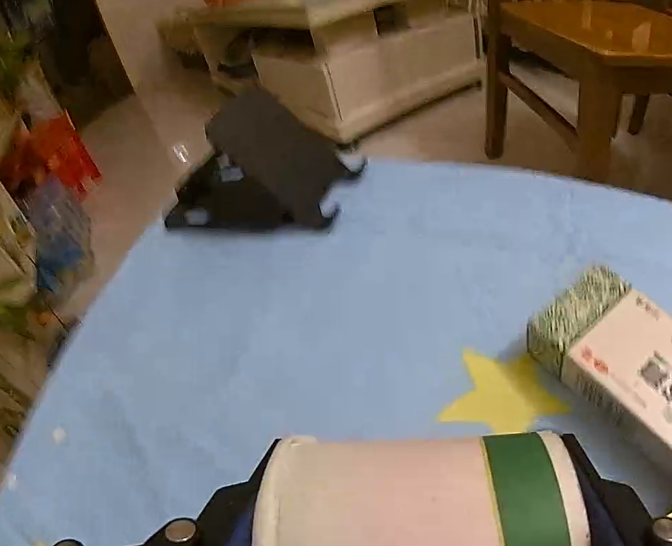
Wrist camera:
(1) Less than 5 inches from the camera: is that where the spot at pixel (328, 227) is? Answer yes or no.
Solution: No
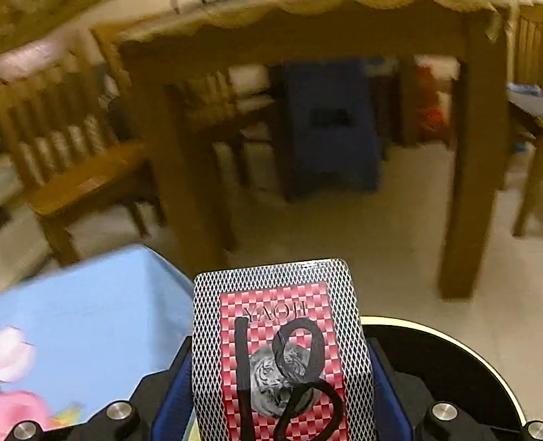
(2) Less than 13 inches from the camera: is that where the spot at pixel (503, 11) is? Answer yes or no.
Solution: No
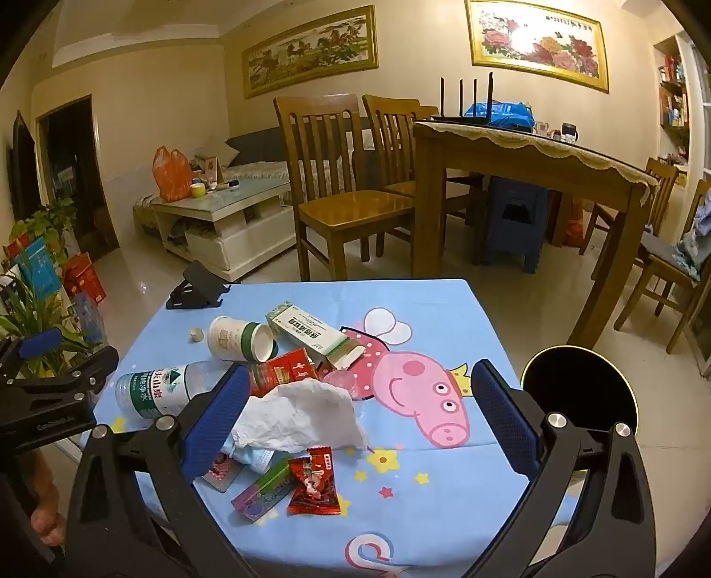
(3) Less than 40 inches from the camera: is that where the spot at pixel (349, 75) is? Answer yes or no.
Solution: No
